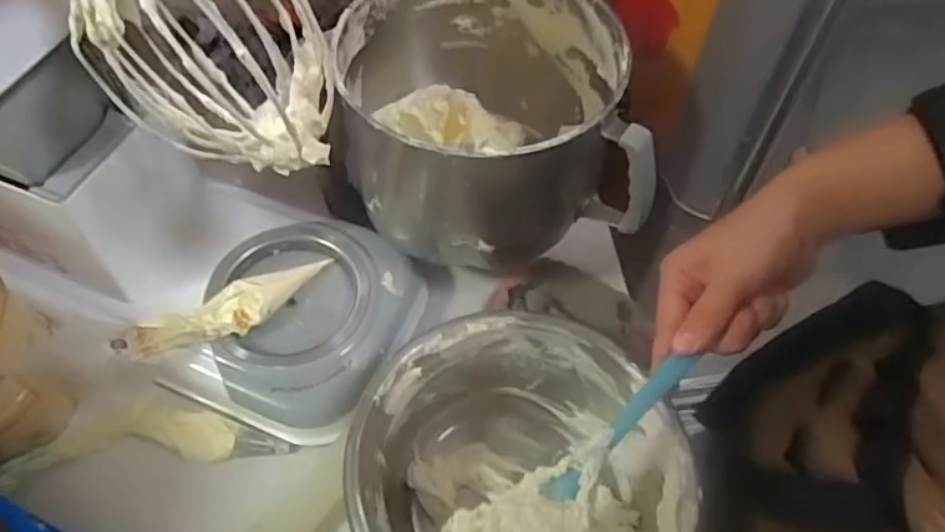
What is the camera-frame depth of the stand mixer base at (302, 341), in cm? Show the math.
Edges: (358, 226), (236, 421)
Real size parallel to the image plane ≈ 20.3 cm
Size in pixels = √((358 − 236)² + (421 − 226)²) = 230 px
Focal length ≈ 690 px
Depth = focal length × real size ÷ size in pixels = 690 × 20.3 ÷ 230 = 60.9 cm
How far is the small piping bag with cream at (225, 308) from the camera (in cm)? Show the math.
Edges: (122, 353), (331, 260)
Real size parallel to the image plane ≈ 19.2 cm
Size in pixels = √((331 − 122)² + (353 − 260)²) = 229 px
Depth = focal length × real size ÷ size in pixels = 690 × 19.2 ÷ 229 = 57.9 cm
